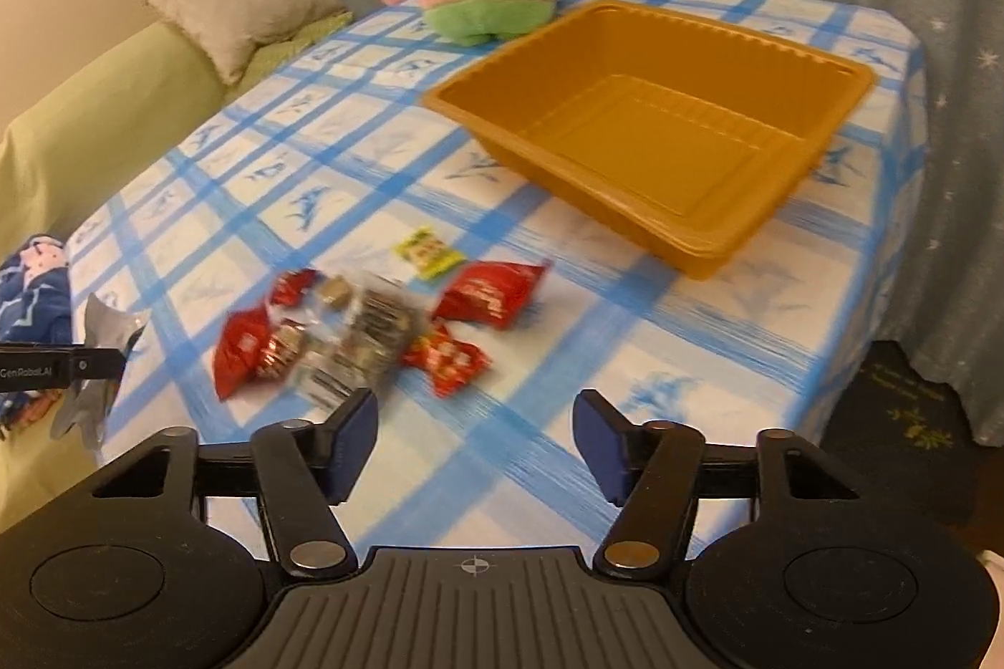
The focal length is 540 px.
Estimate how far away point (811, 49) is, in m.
0.300
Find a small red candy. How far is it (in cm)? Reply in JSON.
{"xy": [489, 291], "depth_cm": 28.7}
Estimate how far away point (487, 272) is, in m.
0.297
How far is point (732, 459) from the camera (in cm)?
8.2
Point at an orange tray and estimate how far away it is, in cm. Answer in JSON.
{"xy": [676, 127], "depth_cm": 38.9}
